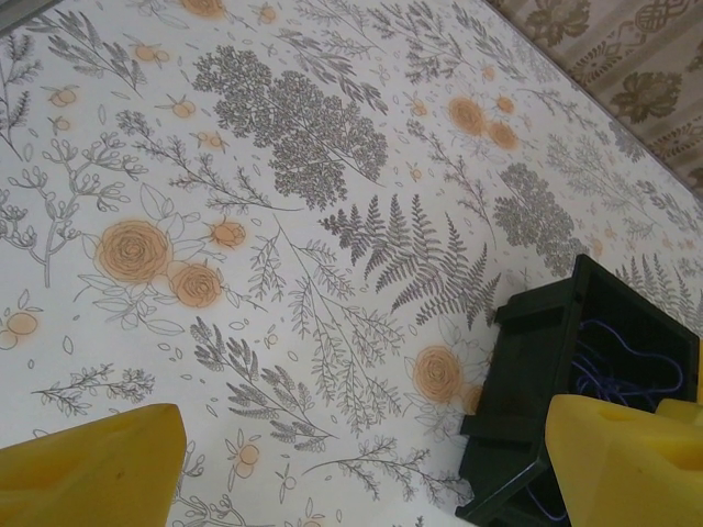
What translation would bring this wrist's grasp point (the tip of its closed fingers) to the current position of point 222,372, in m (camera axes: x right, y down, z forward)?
(-0.080, 0.030, 0.158)

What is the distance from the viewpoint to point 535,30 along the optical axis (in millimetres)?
496

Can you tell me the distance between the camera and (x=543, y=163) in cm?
41.9

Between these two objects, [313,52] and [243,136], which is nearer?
[243,136]

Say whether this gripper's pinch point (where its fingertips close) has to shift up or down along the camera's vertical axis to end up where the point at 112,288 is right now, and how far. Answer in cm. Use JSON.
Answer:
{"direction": "up", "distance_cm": 2.1}

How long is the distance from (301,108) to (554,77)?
1.017 feet

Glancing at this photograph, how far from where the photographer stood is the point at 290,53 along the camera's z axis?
339 millimetres

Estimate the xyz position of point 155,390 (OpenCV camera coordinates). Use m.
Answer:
(-0.111, 0.070, 0.235)

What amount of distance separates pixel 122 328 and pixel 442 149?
0.920ft

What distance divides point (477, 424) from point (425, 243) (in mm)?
136

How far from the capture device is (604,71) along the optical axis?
1.625 ft

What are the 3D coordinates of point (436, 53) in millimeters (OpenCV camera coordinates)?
(78, -201, 405)

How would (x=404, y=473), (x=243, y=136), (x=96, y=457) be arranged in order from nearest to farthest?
(x=96, y=457) → (x=404, y=473) → (x=243, y=136)

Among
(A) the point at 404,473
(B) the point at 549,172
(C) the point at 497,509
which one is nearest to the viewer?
(C) the point at 497,509

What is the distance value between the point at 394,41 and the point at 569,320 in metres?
0.286

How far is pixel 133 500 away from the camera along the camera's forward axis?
2.97 inches

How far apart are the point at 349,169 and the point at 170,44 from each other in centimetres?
15.4

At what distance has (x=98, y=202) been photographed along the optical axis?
0.252 meters

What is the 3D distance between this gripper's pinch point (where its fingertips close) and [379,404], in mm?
199

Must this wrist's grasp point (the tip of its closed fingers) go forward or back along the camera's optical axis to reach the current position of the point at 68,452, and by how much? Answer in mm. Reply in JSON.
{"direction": "back", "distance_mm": 22}

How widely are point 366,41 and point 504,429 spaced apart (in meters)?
0.329

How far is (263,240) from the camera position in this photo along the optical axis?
0.936 feet

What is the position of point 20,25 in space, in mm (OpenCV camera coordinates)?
(-208, -148, 264)

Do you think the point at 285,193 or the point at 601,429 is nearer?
the point at 601,429

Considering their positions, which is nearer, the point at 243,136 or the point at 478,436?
the point at 478,436

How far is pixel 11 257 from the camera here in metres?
0.227

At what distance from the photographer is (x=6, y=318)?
0.219m
